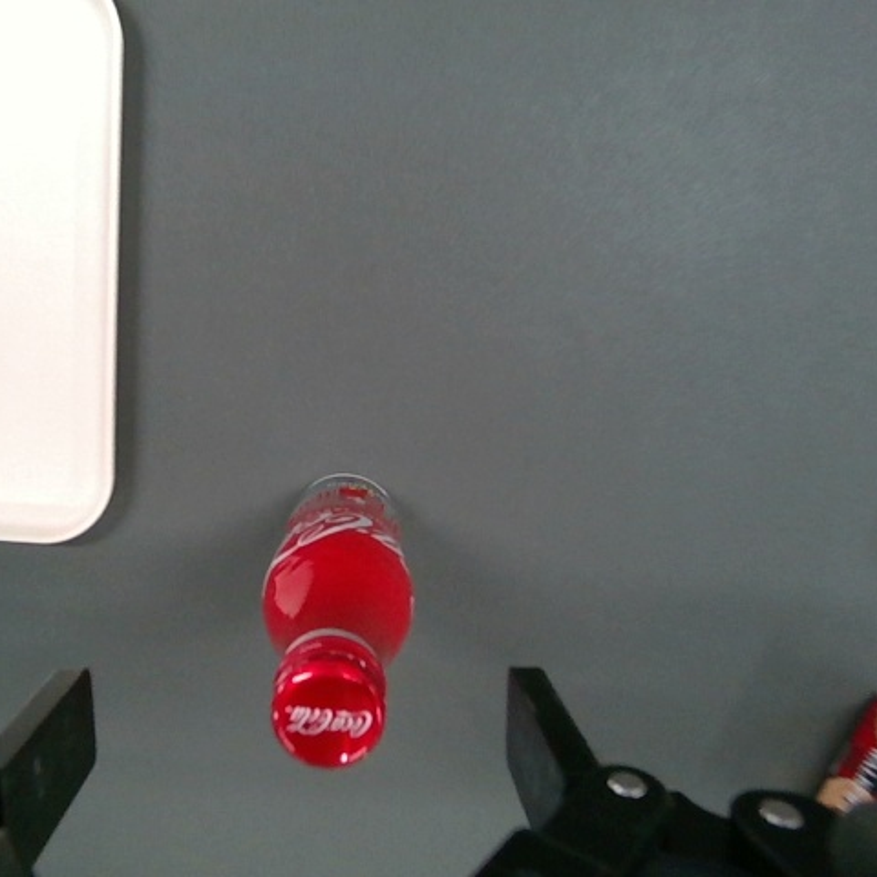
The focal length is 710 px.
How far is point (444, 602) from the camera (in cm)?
35.3
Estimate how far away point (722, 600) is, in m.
0.353
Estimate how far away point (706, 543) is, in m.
0.350
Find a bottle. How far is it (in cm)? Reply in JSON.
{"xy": [338, 592], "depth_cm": 21.6}
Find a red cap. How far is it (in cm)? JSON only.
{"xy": [331, 680], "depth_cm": 17.5}
